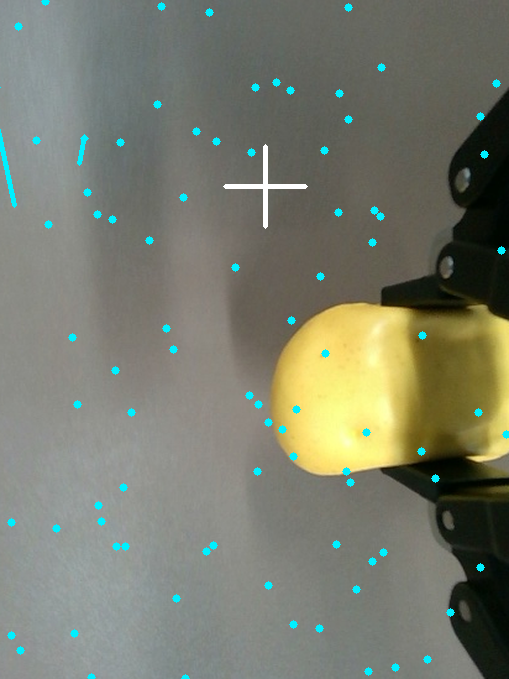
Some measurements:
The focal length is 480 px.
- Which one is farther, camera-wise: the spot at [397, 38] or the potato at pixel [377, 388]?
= spot at [397, 38]
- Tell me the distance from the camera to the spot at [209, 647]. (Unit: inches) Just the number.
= 8.1
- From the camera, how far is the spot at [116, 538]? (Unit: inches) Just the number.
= 7.7
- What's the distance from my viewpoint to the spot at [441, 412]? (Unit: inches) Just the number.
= 5.2
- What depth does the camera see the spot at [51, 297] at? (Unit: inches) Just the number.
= 7.6
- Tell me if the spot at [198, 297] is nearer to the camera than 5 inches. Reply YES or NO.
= NO
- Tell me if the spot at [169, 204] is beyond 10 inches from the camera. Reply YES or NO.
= NO
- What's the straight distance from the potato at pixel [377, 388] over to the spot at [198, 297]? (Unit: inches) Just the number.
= 4.0
